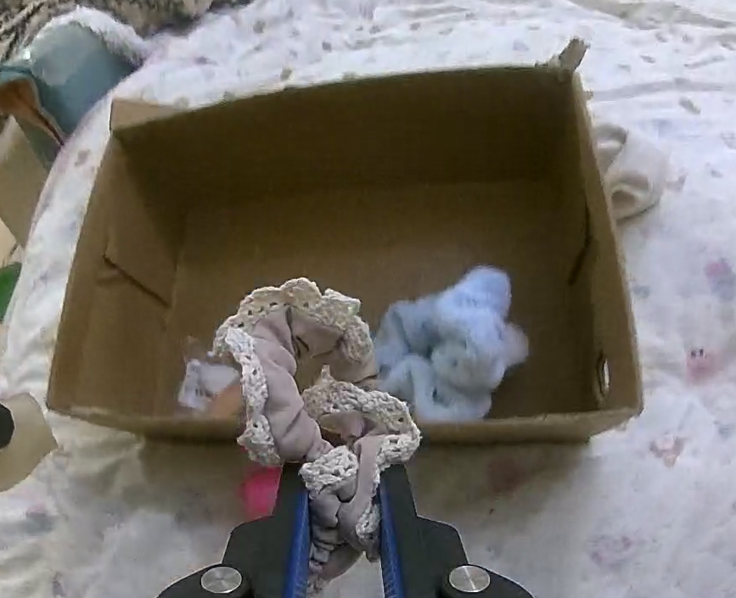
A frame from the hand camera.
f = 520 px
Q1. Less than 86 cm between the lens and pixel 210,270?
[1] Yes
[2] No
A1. [1]

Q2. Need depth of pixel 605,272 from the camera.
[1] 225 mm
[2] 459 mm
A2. [1]

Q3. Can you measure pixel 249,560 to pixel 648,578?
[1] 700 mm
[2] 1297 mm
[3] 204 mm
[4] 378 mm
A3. [3]

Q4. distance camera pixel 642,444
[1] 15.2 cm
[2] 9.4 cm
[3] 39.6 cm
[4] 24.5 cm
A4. [4]

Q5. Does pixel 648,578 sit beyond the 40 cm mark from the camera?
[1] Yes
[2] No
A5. [2]

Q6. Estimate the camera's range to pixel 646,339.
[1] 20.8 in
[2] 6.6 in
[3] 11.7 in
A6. [3]

